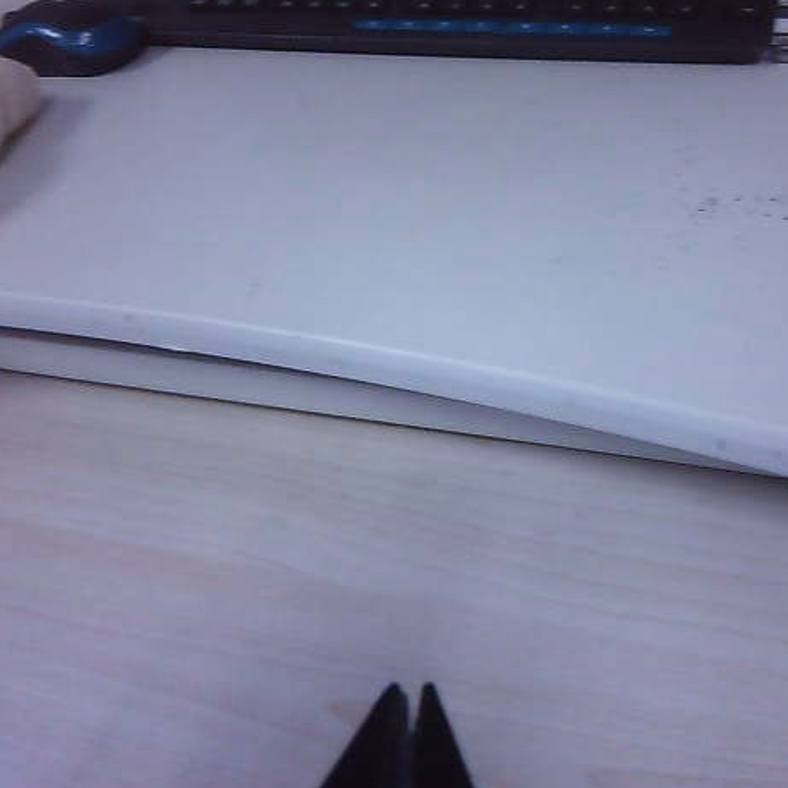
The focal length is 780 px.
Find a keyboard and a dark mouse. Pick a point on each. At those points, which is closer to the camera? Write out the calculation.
Keyboard: at (716, 23), depth: about 39.9 cm
Dark mouse: at (60, 33), depth: about 45.4 cm
Depths: 39.9 < 45.4
Answer: keyboard
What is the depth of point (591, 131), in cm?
36.3
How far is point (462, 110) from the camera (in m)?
0.391
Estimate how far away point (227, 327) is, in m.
0.277
